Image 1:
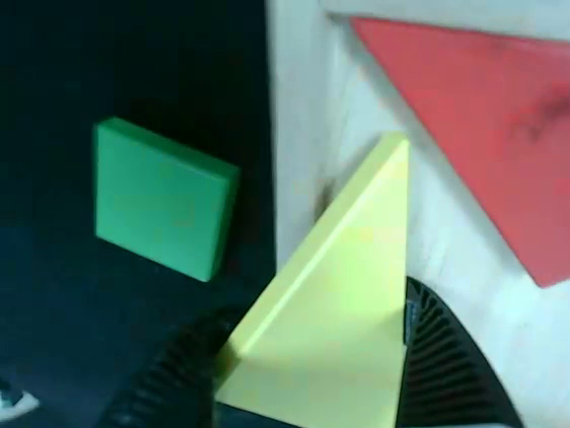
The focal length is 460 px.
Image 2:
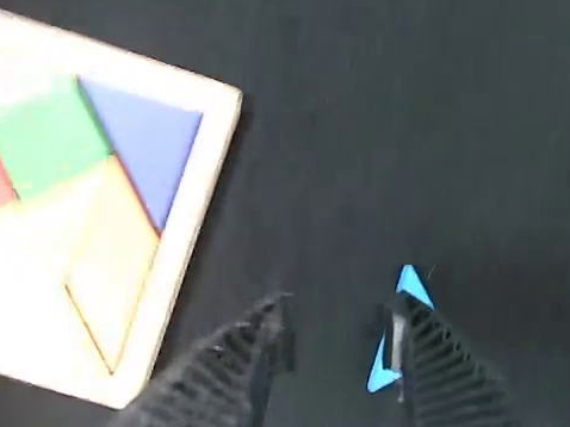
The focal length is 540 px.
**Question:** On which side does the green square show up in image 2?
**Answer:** left

